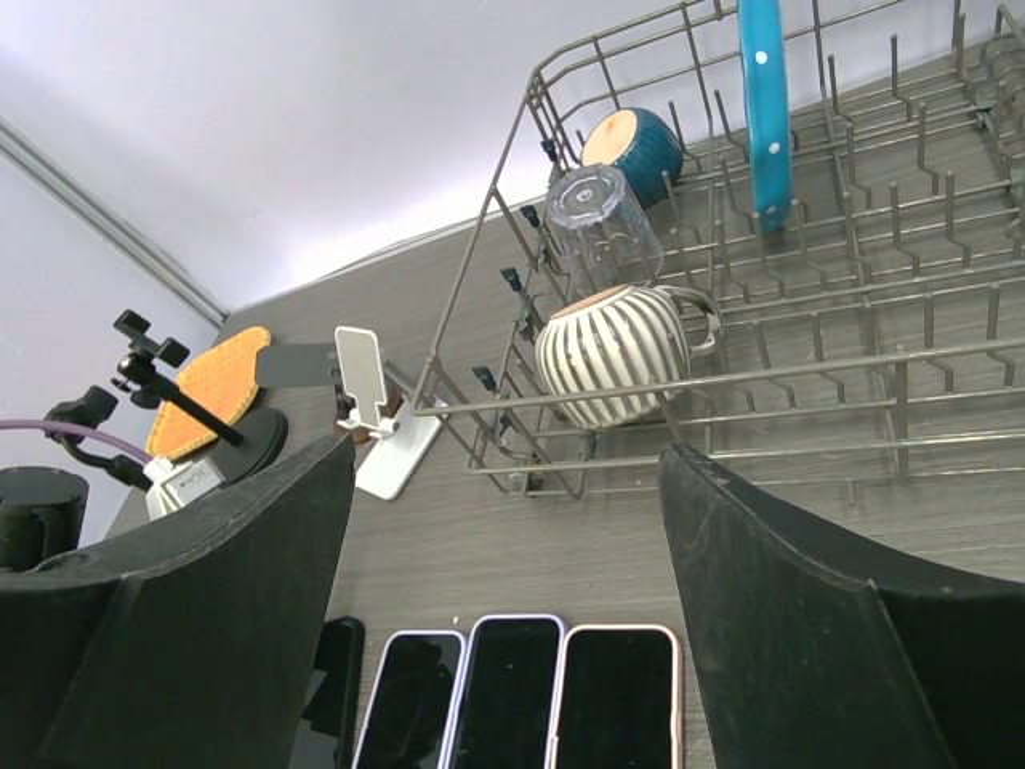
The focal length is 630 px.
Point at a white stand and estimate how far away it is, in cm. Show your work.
Location: (404, 436)
Edge pixels: (363, 329), (406, 483)
Size in the image = √((406 − 363)² + (483 − 329)²) = 160 px
True size ≈ 14.8 cm
Distance from the camera = focal length × true size / size in the image = 630 × 14.8 / 160 = 58.3 cm
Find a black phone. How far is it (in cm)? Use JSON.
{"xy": [407, 728], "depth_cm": 42.6}
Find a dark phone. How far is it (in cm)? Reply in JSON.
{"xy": [514, 649], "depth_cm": 42.2}
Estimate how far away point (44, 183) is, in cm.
87.6
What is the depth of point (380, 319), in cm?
78.9
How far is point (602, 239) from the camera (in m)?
0.500
